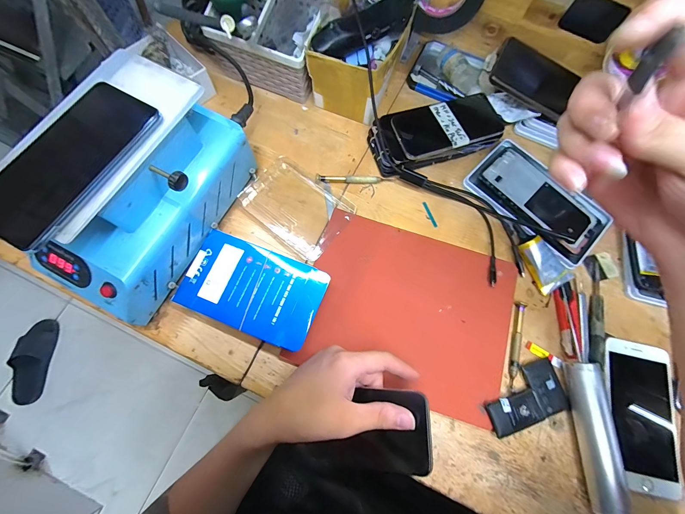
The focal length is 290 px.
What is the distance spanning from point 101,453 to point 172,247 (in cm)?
111.8

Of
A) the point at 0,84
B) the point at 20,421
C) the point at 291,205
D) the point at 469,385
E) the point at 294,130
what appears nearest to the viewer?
the point at 469,385

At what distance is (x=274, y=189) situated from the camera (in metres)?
0.41

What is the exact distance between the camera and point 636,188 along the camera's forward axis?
0.608 feet

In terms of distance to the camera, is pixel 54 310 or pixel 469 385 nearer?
pixel 469 385

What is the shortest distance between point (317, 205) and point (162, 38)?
327 mm

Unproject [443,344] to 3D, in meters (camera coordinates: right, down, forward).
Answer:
(0.120, 0.104, 0.349)

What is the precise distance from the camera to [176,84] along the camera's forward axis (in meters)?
0.28

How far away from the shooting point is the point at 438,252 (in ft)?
1.25

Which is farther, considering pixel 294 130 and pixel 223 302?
pixel 294 130

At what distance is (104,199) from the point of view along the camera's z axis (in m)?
0.25

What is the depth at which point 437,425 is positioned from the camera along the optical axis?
0.33m

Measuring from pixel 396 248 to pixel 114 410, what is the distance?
1.20m

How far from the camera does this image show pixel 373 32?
1.193ft

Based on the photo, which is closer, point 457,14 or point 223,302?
point 223,302

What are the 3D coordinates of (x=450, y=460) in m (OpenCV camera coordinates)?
(0.118, 0.222, 0.319)

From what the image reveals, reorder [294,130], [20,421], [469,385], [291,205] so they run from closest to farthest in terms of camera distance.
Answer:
1. [469,385]
2. [291,205]
3. [294,130]
4. [20,421]

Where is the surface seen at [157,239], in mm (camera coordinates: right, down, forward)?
(-191, -18, 303)

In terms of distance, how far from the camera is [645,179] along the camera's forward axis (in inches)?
7.06

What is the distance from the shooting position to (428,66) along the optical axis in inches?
18.85

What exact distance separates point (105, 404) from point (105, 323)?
0.954 ft

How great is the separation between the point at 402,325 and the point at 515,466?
0.19m

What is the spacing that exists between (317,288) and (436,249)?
6.45 inches
